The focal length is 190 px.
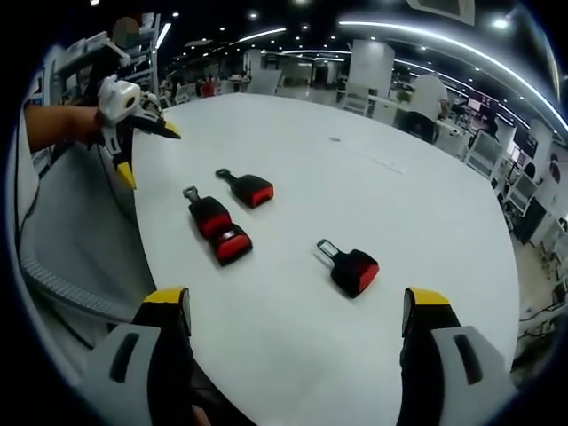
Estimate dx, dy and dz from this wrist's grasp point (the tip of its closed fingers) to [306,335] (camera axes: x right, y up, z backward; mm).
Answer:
(15, -77, -54)

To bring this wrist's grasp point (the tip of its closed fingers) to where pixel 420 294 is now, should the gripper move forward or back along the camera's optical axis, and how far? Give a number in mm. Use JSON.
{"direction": "back", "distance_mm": 43}

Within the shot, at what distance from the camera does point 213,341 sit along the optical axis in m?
0.16

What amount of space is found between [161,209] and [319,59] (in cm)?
561.5

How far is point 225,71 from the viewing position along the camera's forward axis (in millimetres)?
3498

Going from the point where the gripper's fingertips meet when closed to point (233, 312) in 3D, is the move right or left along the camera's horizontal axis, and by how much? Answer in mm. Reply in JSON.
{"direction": "left", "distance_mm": 70}

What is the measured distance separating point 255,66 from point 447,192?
17.753 feet

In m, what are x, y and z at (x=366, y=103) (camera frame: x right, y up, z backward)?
(1.231, 1.738, -2.459)

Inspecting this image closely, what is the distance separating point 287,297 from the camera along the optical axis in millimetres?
215

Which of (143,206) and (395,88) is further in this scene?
(395,88)

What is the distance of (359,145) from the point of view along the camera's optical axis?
0.65 metres

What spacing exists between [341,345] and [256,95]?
181.7 cm

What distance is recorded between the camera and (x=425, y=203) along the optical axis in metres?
0.41

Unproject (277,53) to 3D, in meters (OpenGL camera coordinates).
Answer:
(-0.346, 4.497, -3.926)

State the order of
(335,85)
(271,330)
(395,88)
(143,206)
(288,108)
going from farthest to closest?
(335,85) > (395,88) > (288,108) > (143,206) > (271,330)

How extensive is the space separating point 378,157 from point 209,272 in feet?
2.03

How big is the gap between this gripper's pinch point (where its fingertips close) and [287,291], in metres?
0.10

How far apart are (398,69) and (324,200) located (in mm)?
4955

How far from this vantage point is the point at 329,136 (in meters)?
0.69

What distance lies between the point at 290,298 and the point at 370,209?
0.25m

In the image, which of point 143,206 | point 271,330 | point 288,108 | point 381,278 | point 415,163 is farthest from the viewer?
point 288,108

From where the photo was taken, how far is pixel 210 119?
32.51 inches

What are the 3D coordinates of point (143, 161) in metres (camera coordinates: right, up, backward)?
(-0.496, 0.175, -0.481)

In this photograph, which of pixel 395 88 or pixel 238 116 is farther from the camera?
pixel 395 88

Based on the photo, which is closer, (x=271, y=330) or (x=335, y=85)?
(x=271, y=330)

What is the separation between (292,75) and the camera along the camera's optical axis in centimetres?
440.7

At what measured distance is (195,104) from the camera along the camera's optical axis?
126.8cm
